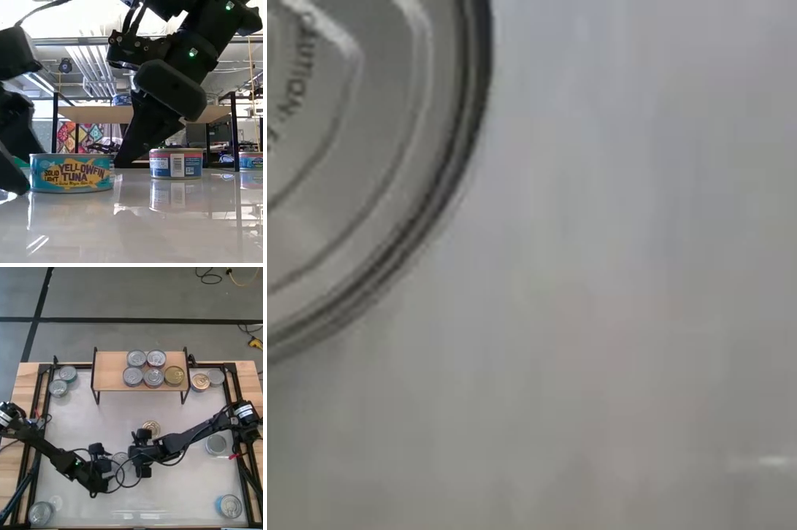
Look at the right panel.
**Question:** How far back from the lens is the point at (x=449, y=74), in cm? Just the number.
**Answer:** 12.0

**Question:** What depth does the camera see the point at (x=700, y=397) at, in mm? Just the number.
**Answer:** 154

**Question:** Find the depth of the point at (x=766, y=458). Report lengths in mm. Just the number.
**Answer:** 155

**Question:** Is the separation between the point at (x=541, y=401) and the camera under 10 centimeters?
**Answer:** no

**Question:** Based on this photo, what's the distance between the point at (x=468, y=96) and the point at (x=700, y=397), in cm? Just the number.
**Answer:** 6.1

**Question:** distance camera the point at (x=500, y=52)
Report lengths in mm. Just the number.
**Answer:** 158

